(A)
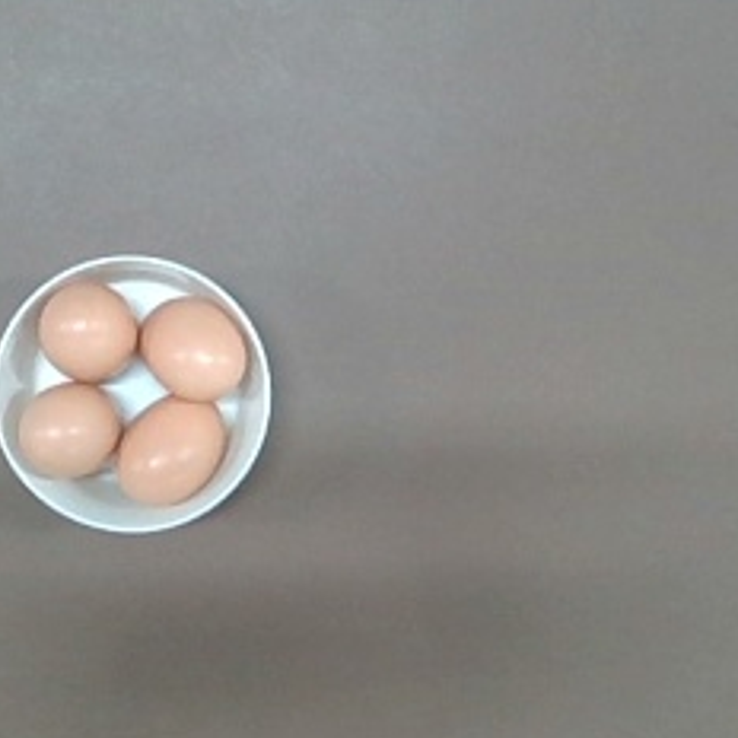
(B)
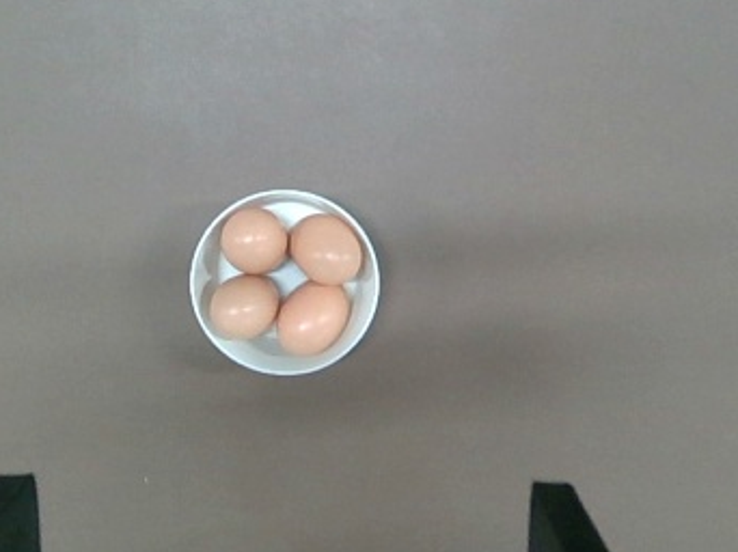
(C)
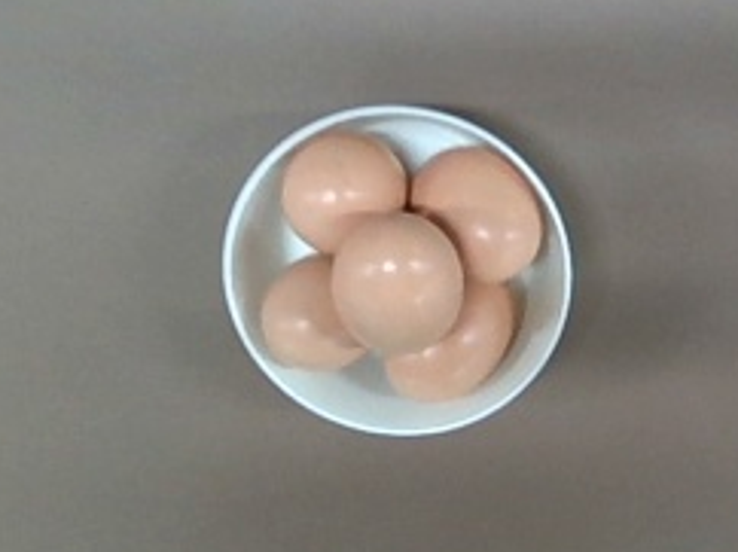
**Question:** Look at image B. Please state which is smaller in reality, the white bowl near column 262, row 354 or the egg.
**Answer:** egg

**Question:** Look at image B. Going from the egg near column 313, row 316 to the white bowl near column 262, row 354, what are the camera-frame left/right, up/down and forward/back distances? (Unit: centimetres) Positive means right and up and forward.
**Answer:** (-3.4, -2.7, +1.4)

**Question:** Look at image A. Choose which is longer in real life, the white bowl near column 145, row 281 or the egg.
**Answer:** white bowl

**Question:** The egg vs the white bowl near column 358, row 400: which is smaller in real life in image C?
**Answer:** egg

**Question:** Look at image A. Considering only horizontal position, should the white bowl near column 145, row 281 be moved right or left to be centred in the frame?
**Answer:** right

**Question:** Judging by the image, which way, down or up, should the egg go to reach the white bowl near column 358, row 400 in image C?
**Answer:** down

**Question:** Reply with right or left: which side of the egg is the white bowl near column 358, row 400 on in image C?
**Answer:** left

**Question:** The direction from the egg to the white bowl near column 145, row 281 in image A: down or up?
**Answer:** up

